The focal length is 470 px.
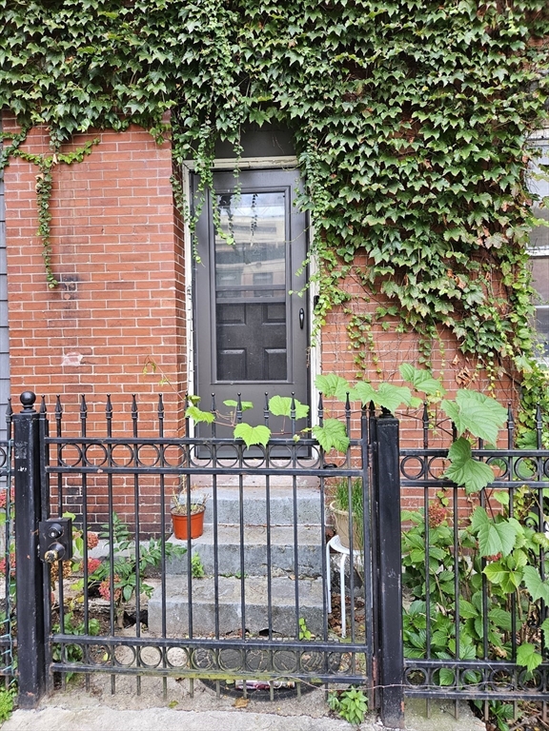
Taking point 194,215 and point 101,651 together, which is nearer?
point 101,651

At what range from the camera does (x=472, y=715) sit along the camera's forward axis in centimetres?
227

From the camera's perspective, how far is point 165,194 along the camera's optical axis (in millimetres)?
3824

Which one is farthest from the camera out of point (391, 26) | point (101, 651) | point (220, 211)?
point (220, 211)

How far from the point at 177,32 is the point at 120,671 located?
4295 millimetres

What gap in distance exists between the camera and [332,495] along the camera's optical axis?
145 inches

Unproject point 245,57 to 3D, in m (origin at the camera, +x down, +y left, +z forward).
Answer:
(-2.40, 0.23, 3.65)

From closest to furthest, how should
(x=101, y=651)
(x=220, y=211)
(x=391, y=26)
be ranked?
(x=101, y=651) → (x=391, y=26) → (x=220, y=211)

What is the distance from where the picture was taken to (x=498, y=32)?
11.7 feet

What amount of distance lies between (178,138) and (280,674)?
3.79m

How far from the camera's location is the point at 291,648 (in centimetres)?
229

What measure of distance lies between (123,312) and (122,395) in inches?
26.9

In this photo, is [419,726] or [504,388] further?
[504,388]

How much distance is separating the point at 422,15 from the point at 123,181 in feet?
8.65

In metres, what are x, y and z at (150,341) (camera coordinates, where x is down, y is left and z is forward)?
(-0.20, 1.02, 3.84)

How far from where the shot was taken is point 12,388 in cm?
394

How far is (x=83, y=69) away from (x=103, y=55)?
0.20 meters

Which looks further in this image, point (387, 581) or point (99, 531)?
point (99, 531)

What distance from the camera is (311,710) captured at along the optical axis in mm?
2314

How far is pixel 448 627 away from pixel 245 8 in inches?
176

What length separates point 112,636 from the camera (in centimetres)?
241

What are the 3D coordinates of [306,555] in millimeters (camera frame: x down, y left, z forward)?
(1323, -222, 3258)

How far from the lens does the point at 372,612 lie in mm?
2270
